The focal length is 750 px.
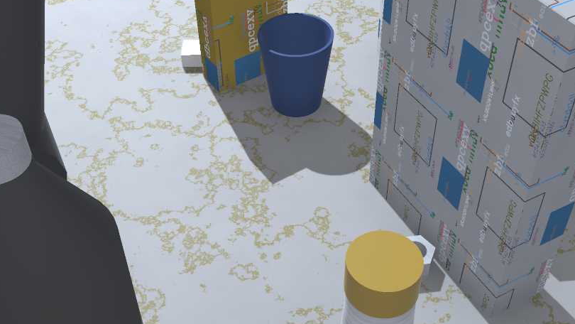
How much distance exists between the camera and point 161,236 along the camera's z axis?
2.270ft

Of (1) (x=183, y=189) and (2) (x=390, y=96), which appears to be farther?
(1) (x=183, y=189)

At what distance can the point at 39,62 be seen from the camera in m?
0.53

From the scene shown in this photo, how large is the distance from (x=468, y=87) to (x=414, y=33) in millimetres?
66

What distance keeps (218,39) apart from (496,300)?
0.39 m

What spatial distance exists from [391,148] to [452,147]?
9.8 centimetres

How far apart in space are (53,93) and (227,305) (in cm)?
36.2

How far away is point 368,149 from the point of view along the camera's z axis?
0.77m

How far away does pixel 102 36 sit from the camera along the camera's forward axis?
3.040ft

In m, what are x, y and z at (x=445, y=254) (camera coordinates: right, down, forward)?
(0.137, 0.080, 0.652)

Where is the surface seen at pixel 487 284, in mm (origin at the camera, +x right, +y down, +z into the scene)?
(162, 99, 608)

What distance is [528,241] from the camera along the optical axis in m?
0.57

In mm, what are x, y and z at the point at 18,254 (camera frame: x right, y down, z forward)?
(-124, 42, 343)

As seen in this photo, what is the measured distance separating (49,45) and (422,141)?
0.52m

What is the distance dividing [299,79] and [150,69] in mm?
208

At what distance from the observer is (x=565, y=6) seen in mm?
436

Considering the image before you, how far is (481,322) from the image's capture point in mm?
620

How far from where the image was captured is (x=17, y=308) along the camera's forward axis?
13.77 inches

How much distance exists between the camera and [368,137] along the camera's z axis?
78.5 cm

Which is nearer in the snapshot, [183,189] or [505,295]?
[505,295]
